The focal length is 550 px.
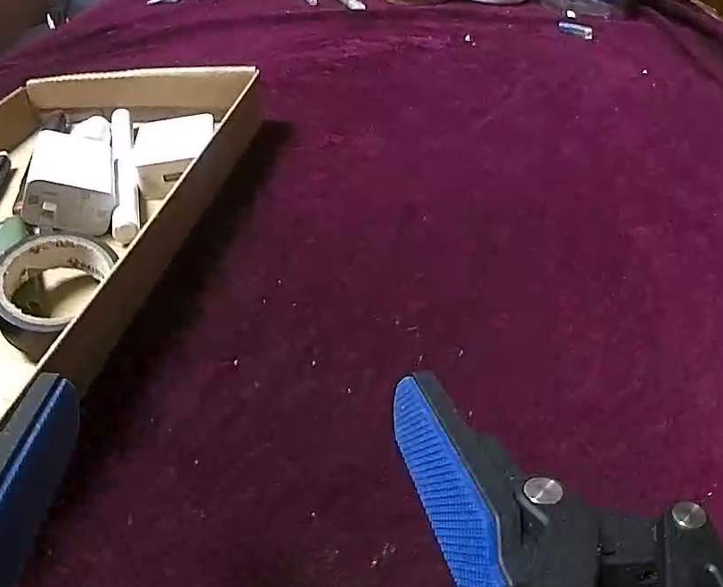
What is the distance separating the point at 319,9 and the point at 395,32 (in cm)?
12.0

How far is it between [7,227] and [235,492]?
7.44 inches

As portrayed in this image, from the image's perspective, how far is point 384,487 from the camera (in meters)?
0.163

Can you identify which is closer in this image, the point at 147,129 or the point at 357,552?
the point at 357,552

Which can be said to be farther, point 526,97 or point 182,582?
point 526,97

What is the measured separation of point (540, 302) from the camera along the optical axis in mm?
217

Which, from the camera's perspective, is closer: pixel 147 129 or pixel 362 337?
pixel 362 337

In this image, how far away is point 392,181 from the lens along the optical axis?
281mm

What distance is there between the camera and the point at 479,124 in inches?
12.69

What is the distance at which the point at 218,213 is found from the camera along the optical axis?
266 millimetres

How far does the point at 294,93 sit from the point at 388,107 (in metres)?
0.070

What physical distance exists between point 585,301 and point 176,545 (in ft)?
0.579

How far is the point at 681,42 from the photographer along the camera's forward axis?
1.351 ft

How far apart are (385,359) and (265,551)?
81 mm

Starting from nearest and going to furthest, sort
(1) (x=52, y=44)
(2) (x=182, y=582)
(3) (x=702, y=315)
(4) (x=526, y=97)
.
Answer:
(2) (x=182, y=582) < (3) (x=702, y=315) < (4) (x=526, y=97) < (1) (x=52, y=44)

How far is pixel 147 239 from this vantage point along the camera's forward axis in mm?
203

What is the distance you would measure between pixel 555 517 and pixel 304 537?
0.094 m

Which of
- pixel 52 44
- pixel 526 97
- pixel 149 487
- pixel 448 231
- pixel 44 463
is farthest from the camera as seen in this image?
pixel 52 44

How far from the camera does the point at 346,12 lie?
0.500 m

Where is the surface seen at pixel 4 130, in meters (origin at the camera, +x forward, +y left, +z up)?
(0.328, 0.259, 0.118)

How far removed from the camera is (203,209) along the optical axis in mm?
255

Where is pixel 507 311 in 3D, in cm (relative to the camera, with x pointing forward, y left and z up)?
(21.5, -5.9, -0.8)

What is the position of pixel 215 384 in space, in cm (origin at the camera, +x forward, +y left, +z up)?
(19.1, 5.2, -3.3)
